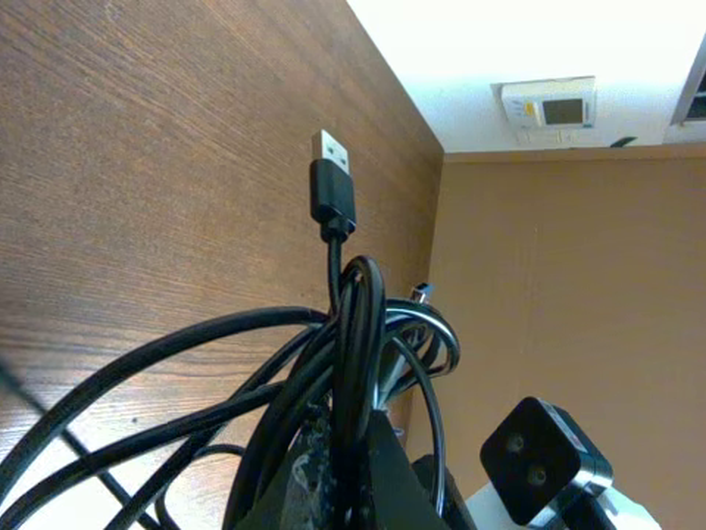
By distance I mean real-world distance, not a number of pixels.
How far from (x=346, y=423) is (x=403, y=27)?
592mm

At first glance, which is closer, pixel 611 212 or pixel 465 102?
pixel 465 102

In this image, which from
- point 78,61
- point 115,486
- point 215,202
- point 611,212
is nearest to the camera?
point 78,61

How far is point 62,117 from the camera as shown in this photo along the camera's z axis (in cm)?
26.8

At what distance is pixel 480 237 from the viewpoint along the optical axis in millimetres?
897

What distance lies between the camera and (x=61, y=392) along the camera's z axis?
0.911 ft

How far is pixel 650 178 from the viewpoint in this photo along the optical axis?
2.635 feet

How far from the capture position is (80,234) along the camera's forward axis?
11.11 inches

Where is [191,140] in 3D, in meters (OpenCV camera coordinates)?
(-0.119, -0.092, 0.354)

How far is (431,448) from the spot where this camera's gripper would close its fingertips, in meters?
0.811

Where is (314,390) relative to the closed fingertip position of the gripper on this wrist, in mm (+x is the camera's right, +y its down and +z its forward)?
(-7, -10, -3)

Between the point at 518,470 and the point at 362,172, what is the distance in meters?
0.462

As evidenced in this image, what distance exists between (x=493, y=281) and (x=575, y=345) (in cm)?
17.5

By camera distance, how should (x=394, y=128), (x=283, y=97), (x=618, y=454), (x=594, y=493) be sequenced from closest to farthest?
(x=594, y=493), (x=283, y=97), (x=394, y=128), (x=618, y=454)

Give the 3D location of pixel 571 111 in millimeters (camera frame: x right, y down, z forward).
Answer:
(318, -224, 689)

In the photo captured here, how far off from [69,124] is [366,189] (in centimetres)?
40.0

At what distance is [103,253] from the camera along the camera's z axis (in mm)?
297

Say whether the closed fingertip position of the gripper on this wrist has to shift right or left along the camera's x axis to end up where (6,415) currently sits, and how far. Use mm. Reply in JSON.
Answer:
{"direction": "left", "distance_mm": 184}

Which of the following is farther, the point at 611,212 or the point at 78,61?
the point at 611,212

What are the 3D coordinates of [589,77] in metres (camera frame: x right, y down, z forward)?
(0.312, -0.248, 0.624)

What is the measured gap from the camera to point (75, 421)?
28.7 cm

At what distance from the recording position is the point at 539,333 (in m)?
0.830

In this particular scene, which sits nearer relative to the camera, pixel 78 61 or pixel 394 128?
pixel 78 61

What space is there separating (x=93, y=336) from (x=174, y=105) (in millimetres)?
166

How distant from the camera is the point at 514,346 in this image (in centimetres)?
84.2

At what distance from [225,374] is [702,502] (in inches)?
29.35

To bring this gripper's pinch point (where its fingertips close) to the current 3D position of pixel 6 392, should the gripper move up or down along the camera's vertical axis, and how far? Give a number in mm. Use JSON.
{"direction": "down", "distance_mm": 34}
